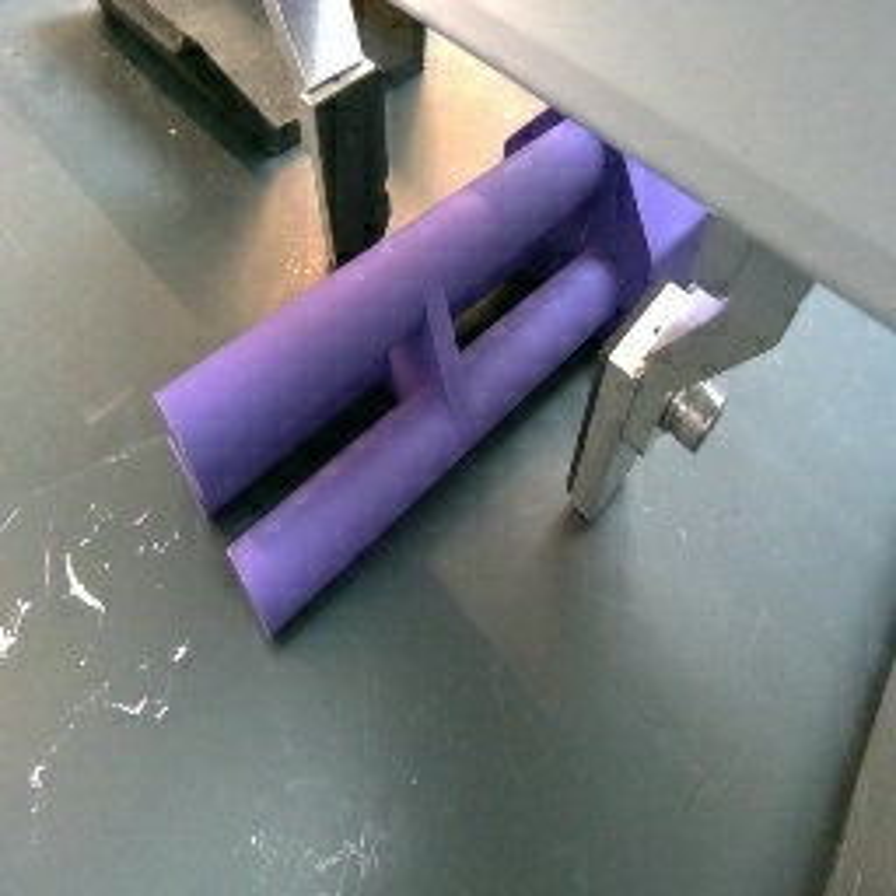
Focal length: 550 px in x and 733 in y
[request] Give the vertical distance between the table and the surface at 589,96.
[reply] 2.9 in
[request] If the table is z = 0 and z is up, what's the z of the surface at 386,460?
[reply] 0.6 in
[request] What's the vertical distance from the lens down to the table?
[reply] 4.2 in
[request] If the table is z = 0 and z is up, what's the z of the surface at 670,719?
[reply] 0.0 in
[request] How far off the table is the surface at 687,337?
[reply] 1.7 in
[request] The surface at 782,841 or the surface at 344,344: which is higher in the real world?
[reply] The surface at 344,344
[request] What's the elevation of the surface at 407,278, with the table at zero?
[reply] 1.5 in
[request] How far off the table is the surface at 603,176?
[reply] 1.4 in
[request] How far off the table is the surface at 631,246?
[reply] 1.0 in
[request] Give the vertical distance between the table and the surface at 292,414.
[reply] 1.2 in
